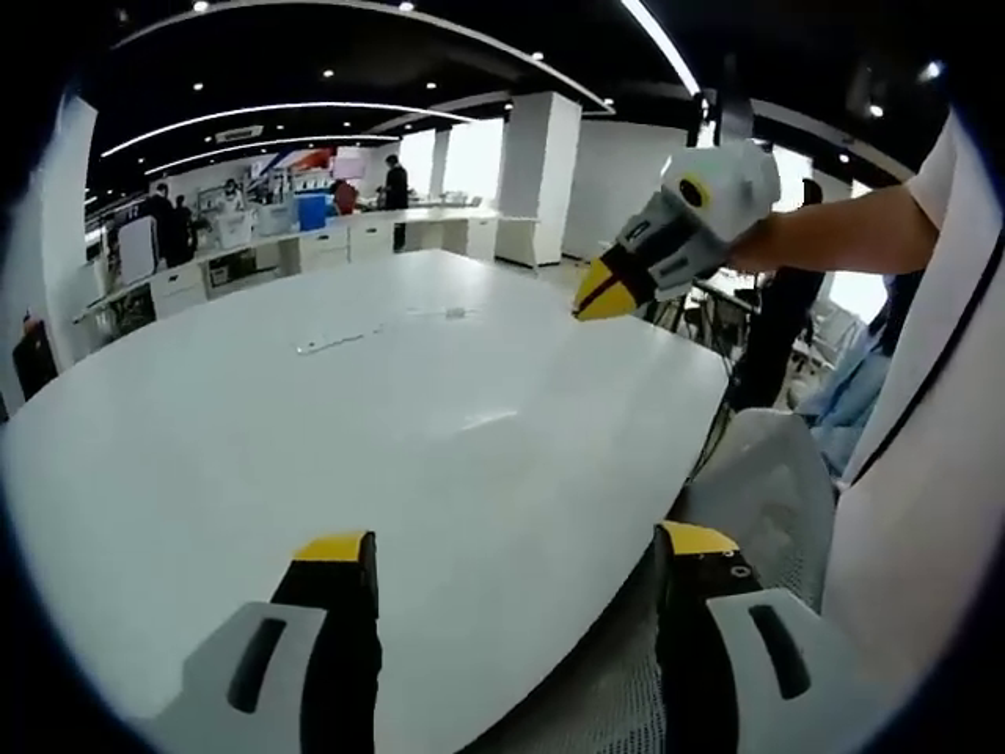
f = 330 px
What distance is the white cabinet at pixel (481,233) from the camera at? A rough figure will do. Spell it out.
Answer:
three thousand eighty-seven millimetres
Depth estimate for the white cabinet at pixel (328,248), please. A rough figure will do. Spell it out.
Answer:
two thousand ninety-six millimetres
